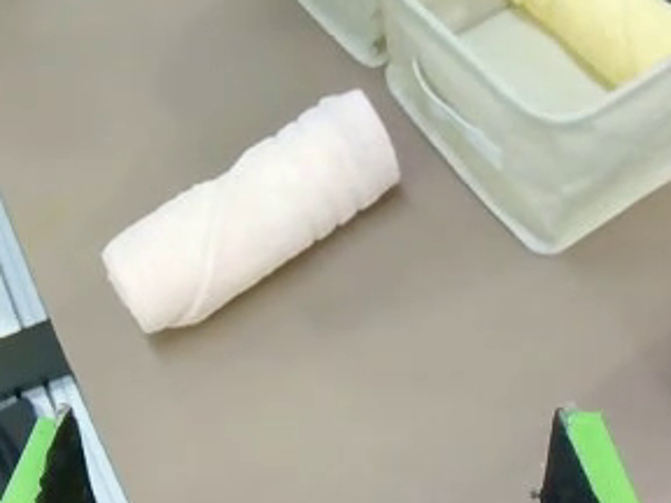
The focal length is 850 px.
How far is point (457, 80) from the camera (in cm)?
54.0
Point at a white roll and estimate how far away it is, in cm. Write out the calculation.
Location: (192, 254)
Edges: (125, 300), (383, 130)
Apparent size = √((383 − 125)² + (300 − 130)²) = 309 px
Physical size ≈ 21.2 cm
Distance = focal length × physical size ÷ apparent size = 850 × 21.2 ÷ 309 = 58.3 cm
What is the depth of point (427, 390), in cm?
54.9
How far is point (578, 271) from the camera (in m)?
0.571
